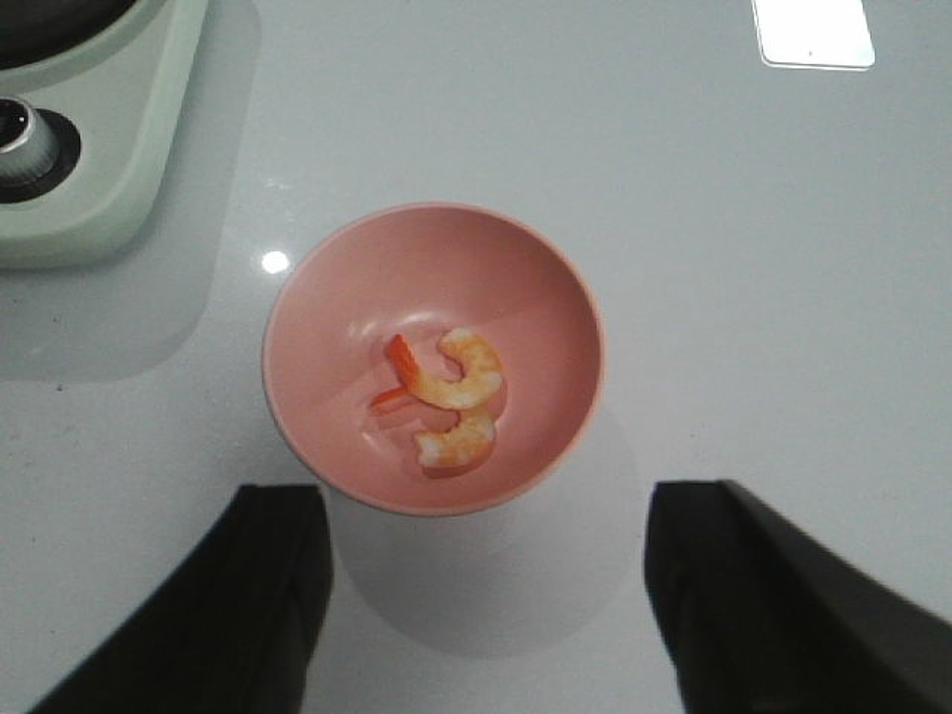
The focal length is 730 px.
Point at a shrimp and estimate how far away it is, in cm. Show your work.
Location: (467, 442)
Edges: (418, 450), (493, 431)
Apparent size = √((493 − 418)² + (450 − 431)²) = 77 px
Physical size ≈ 3.4 cm
Distance = focal length × physical size / apparent size = 730 × 3.4 / 77 = 32.2 cm
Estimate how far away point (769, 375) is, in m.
0.349
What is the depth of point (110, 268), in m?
0.366
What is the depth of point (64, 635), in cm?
29.5
